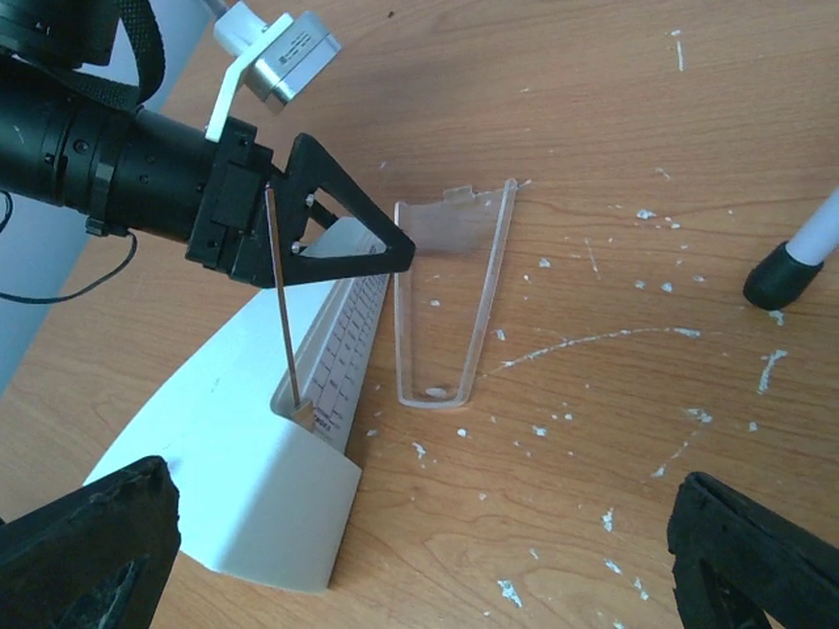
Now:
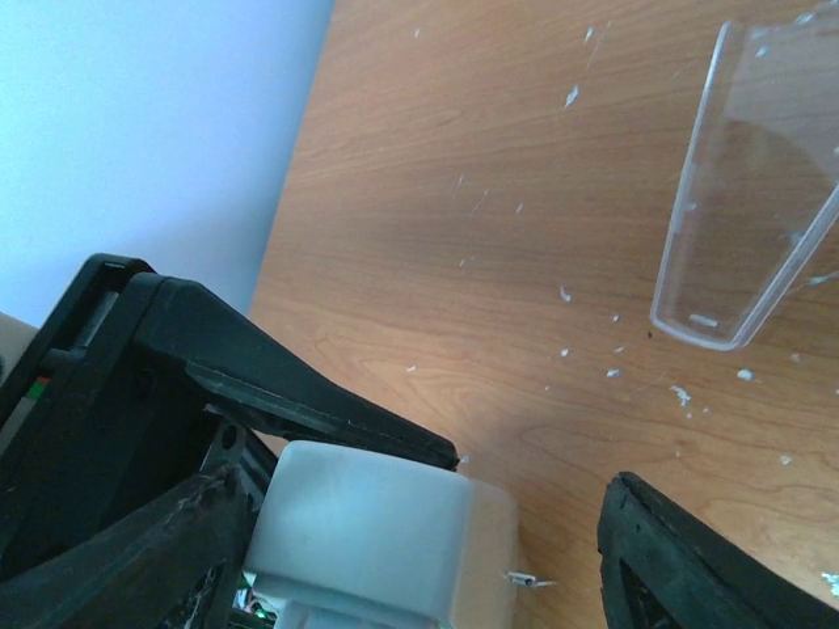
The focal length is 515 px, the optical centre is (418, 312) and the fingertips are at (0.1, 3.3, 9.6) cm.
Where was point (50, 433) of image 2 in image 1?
out of view
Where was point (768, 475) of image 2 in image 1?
[471, 509]
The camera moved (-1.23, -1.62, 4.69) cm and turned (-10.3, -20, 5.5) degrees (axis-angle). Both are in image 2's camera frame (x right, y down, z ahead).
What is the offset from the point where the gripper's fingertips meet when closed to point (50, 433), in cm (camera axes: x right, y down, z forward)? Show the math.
In image 1: out of view, so can't triangulate
Estimated depth ~ 10.5 cm
Right of the camera = (x - centre x) * depth / focal length = (50 - 418) * 10.5 / 515 = -7.5 cm
Down from the camera = (y - centre y) * depth / focal length = (433 - 312) * 10.5 / 515 = 2.5 cm
Offset = (right, down, depth) - fingertips = (-7.5, 2.5, 10.5) - (0.1, 3.3, 9.6) = (-7.6, -0.8, 0.9) cm
Is that point where the fingertips would close? no
